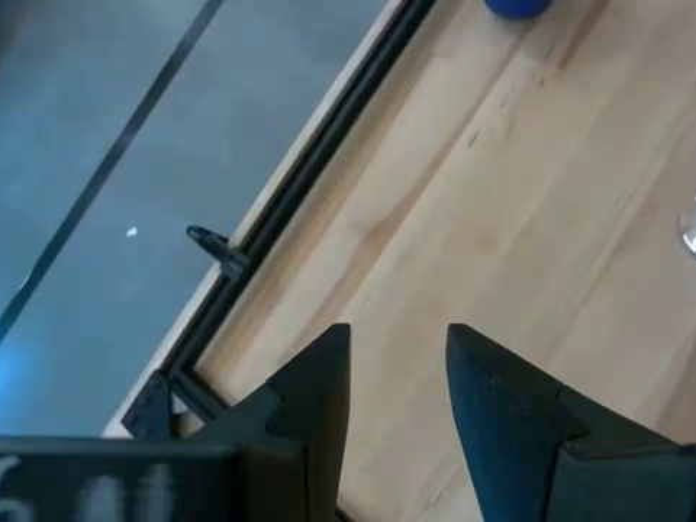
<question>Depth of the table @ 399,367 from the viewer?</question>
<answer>0.38 m</answer>
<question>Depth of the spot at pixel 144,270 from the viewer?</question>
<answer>1.64 m</answer>
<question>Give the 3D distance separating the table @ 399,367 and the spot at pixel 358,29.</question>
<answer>1.41 m</answer>
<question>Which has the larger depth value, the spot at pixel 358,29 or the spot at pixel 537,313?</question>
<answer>the spot at pixel 358,29</answer>
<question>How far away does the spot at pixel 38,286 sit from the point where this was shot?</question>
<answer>1.82 m</answer>
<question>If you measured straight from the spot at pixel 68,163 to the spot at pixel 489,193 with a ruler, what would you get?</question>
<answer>1.99 m</answer>
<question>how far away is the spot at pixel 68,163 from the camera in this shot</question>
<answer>1.90 m</answer>
